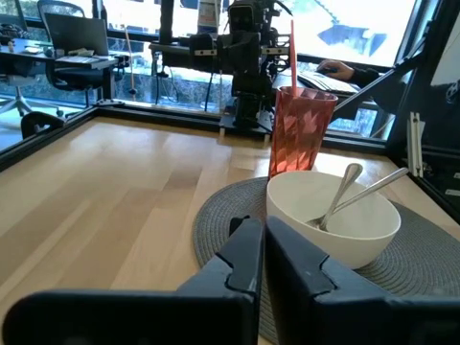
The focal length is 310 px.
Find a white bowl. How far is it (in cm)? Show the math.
Pixel: (363, 225)
Edge pixels: (278, 174), (386, 245)
Size in pixels = sqrt((386 - 278)^2 + (245 - 174)^2) = 129 px
Physical size ≈ 15.7 cm
Depth = focal length * physical size / size in pixels = 310 * 15.7 / 129 = 37.7 cm
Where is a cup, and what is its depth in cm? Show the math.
Pixel: (304, 110)
Edge pixels: (273, 131), (323, 136)
Size in pixels = sqrt((323 - 273)^2 + (136 - 131)^2) = 50 px
Physical size ≈ 7.7 cm
Depth = focal length * physical size / size in pixels = 310 * 7.7 / 50 = 47.7 cm
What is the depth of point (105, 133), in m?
0.652
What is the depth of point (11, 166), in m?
0.478
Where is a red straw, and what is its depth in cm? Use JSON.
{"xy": [293, 84], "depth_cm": 50.0}
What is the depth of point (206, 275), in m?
0.064
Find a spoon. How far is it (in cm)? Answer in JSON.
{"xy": [321, 219], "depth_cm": 42.0}
